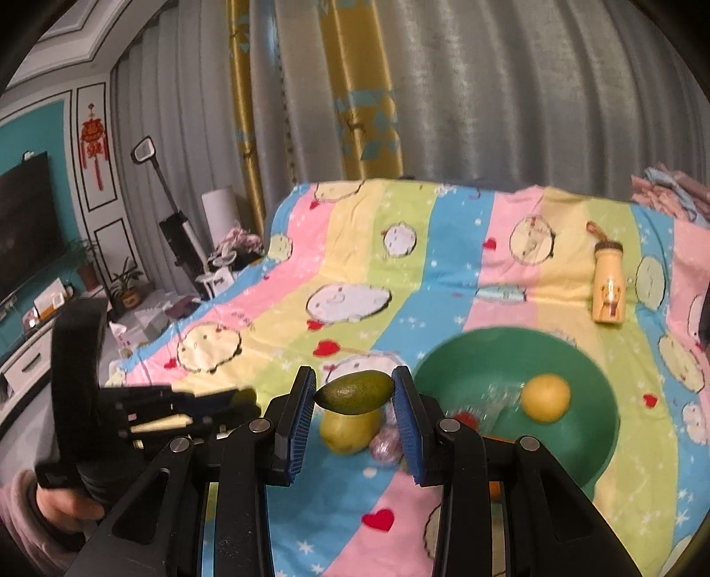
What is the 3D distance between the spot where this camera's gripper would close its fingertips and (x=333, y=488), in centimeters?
16.6

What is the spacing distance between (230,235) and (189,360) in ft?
1.726

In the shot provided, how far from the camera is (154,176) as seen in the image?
133.8cm

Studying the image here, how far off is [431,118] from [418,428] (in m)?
0.964

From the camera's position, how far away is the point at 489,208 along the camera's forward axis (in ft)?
1.560

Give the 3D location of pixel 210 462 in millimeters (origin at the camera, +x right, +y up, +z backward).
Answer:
(-42, -47, -63)

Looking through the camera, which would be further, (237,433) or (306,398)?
(306,398)

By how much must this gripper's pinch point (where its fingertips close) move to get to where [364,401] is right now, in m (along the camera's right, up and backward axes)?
(0.003, -0.004, 0.022)

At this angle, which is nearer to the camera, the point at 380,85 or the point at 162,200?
the point at 380,85

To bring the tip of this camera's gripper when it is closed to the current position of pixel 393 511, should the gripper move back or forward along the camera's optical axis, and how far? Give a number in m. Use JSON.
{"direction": "forward", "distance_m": 0.059}

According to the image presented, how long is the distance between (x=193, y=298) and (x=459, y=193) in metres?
1.637

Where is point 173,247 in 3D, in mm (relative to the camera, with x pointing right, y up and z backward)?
(-953, 296, -1211)

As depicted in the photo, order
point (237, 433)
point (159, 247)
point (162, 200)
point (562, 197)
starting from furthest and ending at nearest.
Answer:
1. point (159, 247)
2. point (162, 200)
3. point (562, 197)
4. point (237, 433)

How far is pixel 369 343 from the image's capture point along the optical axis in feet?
1.350

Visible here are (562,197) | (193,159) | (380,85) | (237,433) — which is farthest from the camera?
(193,159)

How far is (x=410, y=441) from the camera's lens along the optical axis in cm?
7.9

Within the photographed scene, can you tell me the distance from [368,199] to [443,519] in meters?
0.625

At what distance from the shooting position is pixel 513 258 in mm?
436

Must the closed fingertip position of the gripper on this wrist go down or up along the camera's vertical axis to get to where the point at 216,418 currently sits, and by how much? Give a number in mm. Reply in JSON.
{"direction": "down", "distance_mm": 43}

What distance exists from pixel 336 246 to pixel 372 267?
0.345ft

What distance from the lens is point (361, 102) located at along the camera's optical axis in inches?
31.36

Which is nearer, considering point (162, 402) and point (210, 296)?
point (162, 402)

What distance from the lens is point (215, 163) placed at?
1.174 m

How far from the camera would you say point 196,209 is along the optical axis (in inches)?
54.30

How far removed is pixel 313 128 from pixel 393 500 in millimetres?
1174

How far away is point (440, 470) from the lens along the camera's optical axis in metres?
0.064

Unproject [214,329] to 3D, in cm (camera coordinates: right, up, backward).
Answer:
(-27.1, -5.0, -48.9)
